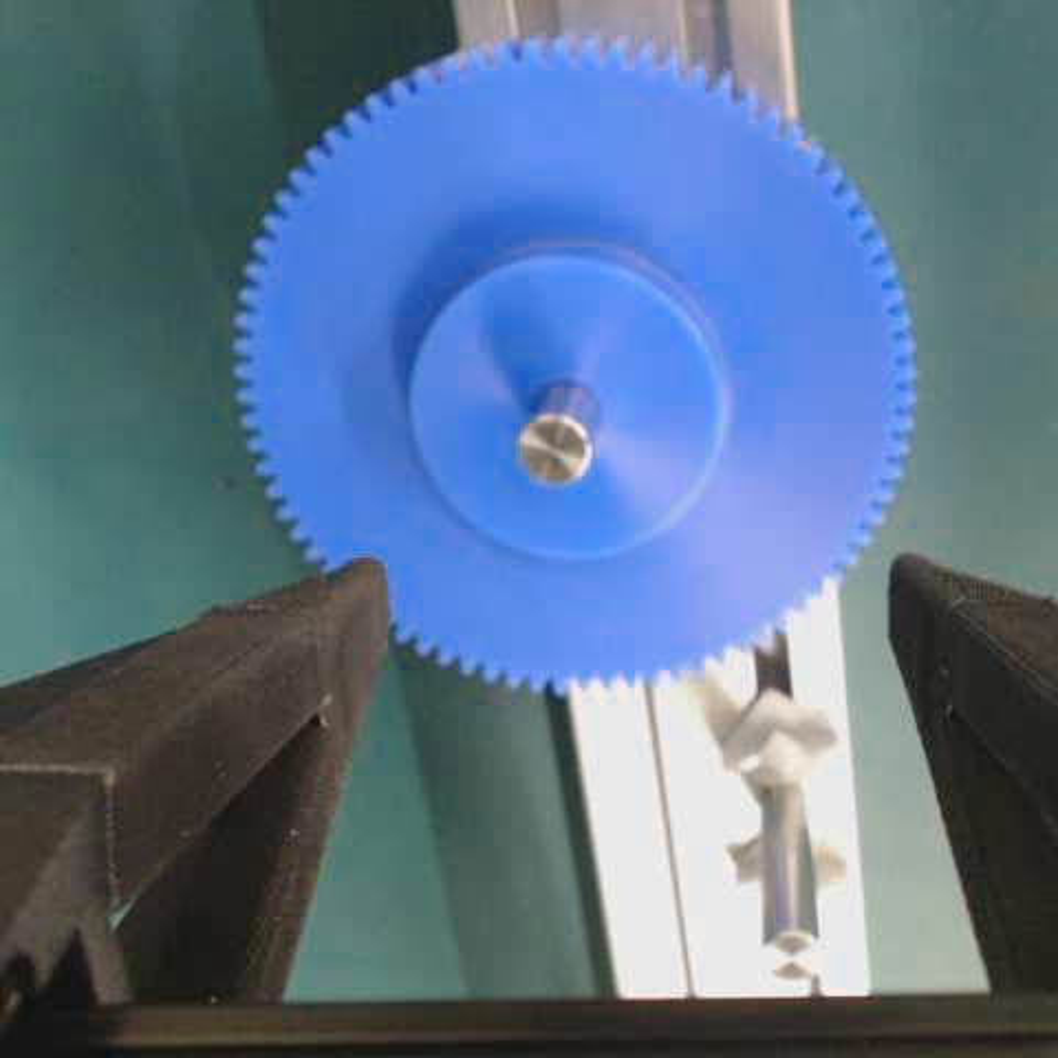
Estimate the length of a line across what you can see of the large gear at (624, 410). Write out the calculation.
Actual size: about 11.9 cm
Endpoints: (331, 133), (815, 590)
Size in the image = sqrt((815 - 331)^2 + (590 - 133)^2) = 666 px
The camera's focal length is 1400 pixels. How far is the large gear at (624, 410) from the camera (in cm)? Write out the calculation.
Distance = focal length * actual size / size in the image = 1400 * 11.9 / 666 = 25.0 cm
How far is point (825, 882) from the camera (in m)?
0.315
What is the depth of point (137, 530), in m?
0.321
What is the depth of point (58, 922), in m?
0.094
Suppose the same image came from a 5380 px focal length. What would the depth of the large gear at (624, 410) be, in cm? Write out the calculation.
Distance = focal length * actual size / size in the image = 5380 * 11.9 / 666 = 96.1 cm
